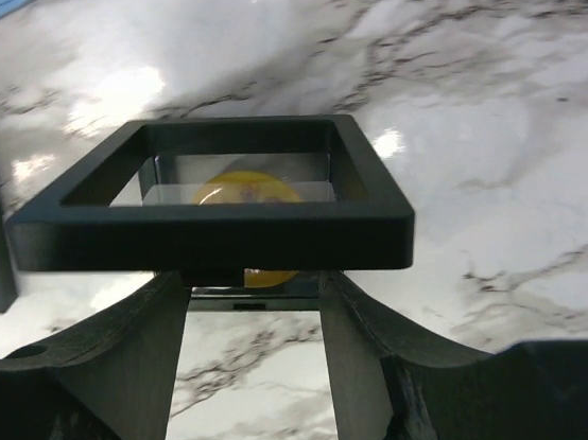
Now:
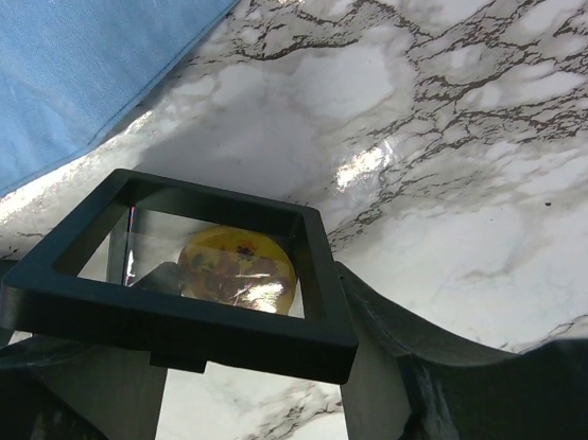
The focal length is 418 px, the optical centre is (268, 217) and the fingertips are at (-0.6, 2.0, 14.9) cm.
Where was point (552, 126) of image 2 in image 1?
out of view
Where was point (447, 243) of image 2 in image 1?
[442, 142]
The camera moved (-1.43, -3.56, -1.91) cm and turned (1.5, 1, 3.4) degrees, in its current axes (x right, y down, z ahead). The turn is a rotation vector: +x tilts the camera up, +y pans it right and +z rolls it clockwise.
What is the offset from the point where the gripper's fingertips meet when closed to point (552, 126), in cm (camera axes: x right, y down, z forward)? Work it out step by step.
Same point in image 1: out of view, so can't triangulate
Estimated depth ≈ 14.5 cm
Right of the camera ≈ 10.0 cm
Down from the camera ≈ -3.2 cm
Offset = (right, down, depth) - fingertips = (10.0, -3.2, 14.5) - (-0.6, 2.0, 14.9) = (10.6, -5.2, -0.4) cm
Would the fingertips close on that exact spot? no
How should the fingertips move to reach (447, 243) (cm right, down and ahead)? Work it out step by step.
Same point in image 1: (442, 142)
Lens distortion: small
Corrected for the turn = (442, 142) rotated by (-1.5, -1, -3.4) degrees = (428, 144)
Disparity in y = 144 - 243 = -99 px
Pixels from centre = 144 - 217 = -73 px
Depth = (focal length * move down - pixels from centre * move ahead) / disparity = (418 * (-3.56) - (-73) * (-1.91)) / (-99) = (-1488.08 - 139.43) / (-99) = -1627.51 / (-99) = 16.4 cm
Right of the camera = (x - centre x) * depth / focal length = (447 - 268) * 16.4 / 418 = 7.0 cm
Down from the camera = (y - centre y) * depth / focal length = (243 - 217) * 16.4 / 418 = 1.0 cm
Offset = (right, down, depth) - fingertips = (7.0, 1.0, 16.4) - (-0.6, 2.0, 14.9) = (7.6, -1.0, 1.5) cm
Would the fingertips close on that exact spot? no
